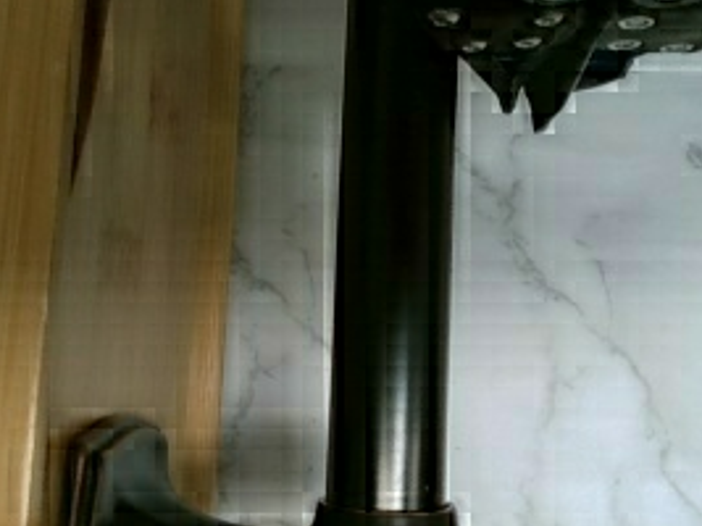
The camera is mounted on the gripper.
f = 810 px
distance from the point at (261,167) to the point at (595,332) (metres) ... 0.104
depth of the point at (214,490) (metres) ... 0.215
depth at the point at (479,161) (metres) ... 0.230
